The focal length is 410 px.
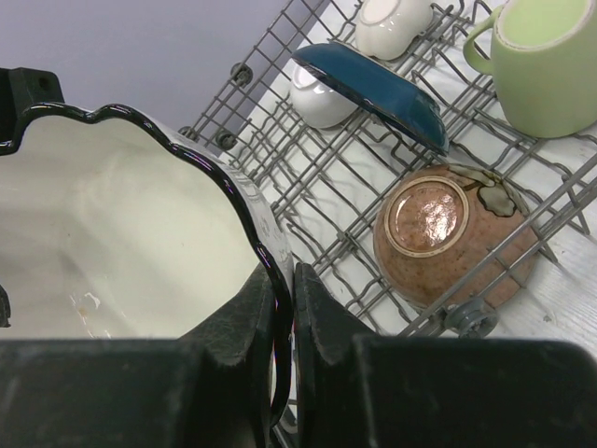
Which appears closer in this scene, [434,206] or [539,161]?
[434,206]

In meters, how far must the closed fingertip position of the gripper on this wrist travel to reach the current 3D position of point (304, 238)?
0.335

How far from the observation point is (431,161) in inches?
16.09

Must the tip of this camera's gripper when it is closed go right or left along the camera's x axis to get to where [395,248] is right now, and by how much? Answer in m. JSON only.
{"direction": "right", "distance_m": 0.079}

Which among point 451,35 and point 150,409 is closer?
point 150,409

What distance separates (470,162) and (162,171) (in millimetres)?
318

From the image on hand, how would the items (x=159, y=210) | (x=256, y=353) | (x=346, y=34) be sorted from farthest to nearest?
(x=346, y=34), (x=159, y=210), (x=256, y=353)

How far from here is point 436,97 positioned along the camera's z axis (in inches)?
17.24

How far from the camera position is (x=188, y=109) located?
2.212ft

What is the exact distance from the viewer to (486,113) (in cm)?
38.2

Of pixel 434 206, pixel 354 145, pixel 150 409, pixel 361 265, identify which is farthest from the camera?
pixel 354 145

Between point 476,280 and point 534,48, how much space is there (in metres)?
0.158

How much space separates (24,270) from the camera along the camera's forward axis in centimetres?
15.6

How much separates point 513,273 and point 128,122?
27.2 centimetres

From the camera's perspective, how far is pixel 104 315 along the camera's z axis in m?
0.178

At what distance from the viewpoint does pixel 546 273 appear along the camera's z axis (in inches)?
12.06

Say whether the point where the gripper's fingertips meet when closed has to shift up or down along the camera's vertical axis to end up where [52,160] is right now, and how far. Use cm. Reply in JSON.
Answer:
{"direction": "up", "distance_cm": 4.1}

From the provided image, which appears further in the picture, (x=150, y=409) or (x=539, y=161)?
(x=539, y=161)

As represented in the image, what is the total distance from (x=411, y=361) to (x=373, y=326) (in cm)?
36.1

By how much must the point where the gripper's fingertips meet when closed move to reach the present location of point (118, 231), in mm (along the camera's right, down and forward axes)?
(-69, -15, 15)

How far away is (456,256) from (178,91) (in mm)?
533

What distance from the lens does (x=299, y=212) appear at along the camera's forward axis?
50.5 cm

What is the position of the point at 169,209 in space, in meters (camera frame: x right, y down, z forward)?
(-0.051, -0.006, 0.158)

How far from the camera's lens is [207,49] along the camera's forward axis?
0.641 m

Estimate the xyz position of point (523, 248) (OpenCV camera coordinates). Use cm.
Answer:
(15.9, 1.7, 28.6)

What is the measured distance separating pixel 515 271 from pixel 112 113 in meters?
0.278

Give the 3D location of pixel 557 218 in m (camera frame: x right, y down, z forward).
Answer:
(0.196, -0.004, 0.307)
